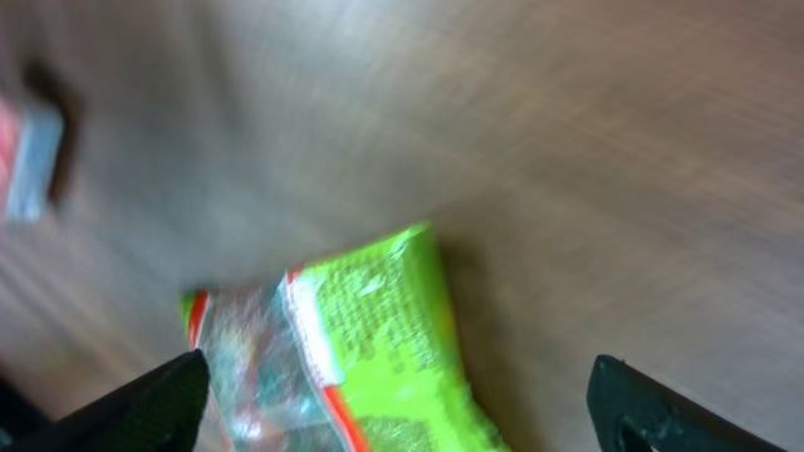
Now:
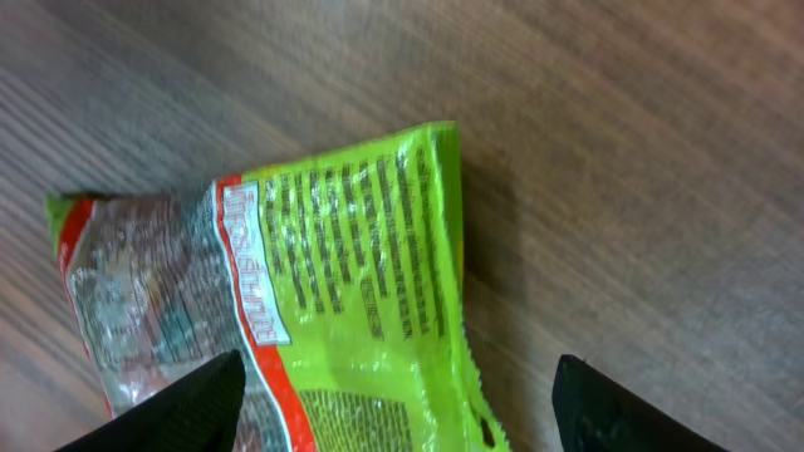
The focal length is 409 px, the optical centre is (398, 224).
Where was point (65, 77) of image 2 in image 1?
[185, 216]
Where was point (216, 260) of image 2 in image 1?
[289, 331]
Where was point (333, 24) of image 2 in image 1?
[346, 165]
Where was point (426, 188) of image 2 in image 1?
[412, 271]
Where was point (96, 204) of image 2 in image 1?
[209, 297]
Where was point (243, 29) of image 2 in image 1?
[291, 175]
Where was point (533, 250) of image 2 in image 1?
[504, 300]
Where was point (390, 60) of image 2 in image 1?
[385, 184]
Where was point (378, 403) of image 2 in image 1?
[410, 423]
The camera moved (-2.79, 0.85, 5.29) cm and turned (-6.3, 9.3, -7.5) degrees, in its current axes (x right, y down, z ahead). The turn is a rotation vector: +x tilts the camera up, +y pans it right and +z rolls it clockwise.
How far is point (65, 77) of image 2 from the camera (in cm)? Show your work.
Same point in image 1: (185, 216)
Lens distortion: small
Corrected for the turn = (185, 216) rotated by (6.3, -9.3, 7.5) degrees = (95, 131)
Shift in y = 131 - 77 = 54 px
Pixels from centre = 131 - 224 = -93 px
Depth = (focal length × move down - pixels from centre × move ahead) / shift = (409 × 0.85 - (-93) × 5.29) / 54 = (347.65 - (-491.97)) / 54 = 839.62 / 54 = 15.5 cm
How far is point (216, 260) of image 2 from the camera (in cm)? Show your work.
Same point in image 1: (289, 331)
Lens distortion: small
Corrected for the turn = (289, 331) rotated by (6.3, -9.3, 7.5) degrees = (206, 269)
Shift in x = 206 - 216 = -10 px
Pixels from centre = 206 - 398 = -192 px
Depth = (focal length × move right - pixels from centre × move ahead) / shift = (409 × (-2.79) - (-192) × 5.29) / (-10) = (-1141.11 - (-1015.68)) / (-10) = -125.43 / (-10) = 12.5 cm
